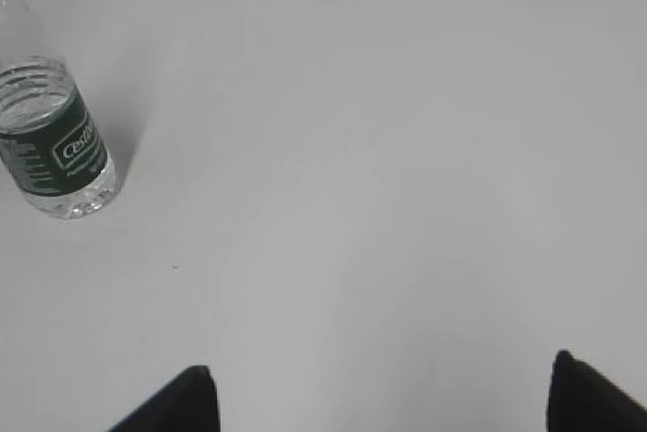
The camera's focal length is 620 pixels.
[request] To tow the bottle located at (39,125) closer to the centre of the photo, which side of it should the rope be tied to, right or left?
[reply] Right
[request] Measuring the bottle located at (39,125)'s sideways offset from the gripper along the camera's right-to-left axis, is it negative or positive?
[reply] Positive
